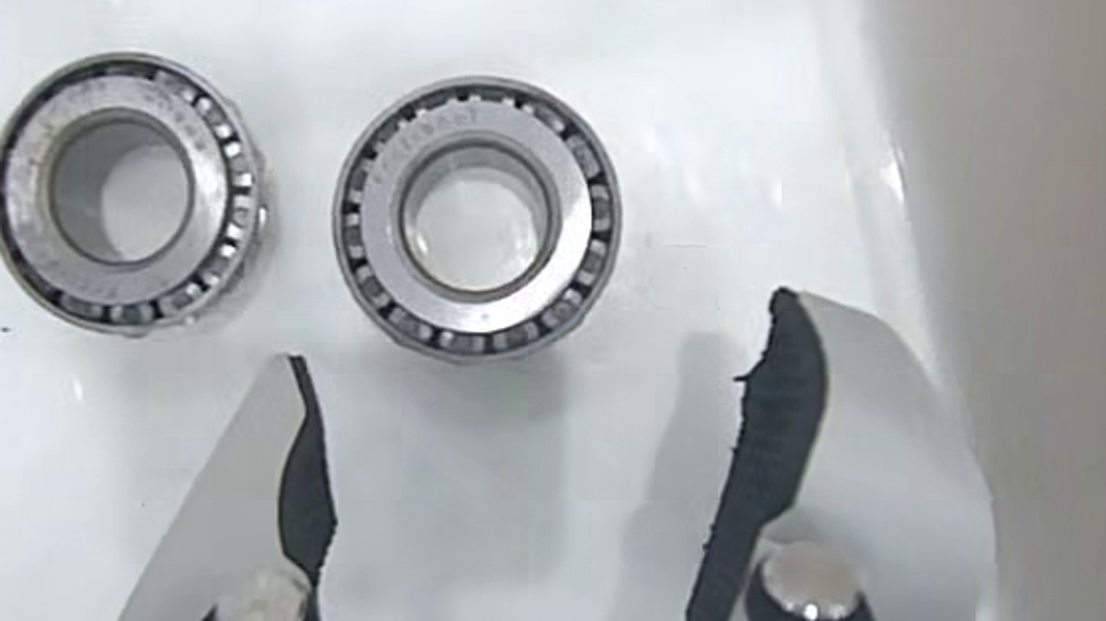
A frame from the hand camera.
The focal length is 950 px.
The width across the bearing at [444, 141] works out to 38 millimetres.
